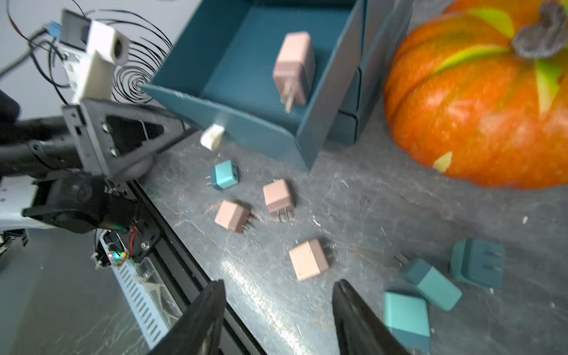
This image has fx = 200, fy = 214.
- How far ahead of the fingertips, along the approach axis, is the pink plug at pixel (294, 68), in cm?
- 12.7 cm
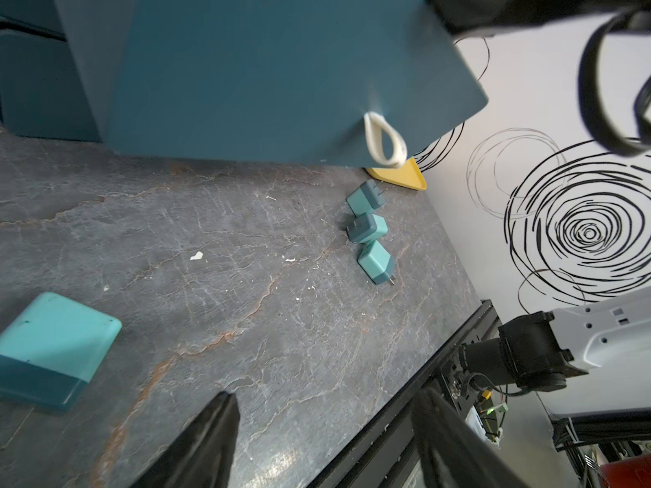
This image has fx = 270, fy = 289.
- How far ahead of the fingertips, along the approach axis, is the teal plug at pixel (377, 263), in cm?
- 25.7 cm
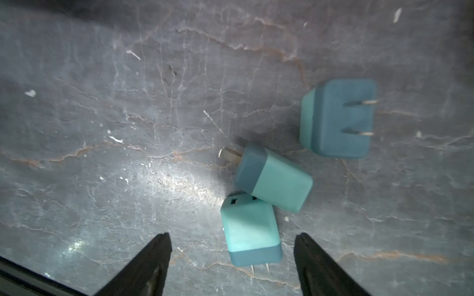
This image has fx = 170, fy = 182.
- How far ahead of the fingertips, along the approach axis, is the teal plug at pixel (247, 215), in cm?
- 2.7 cm
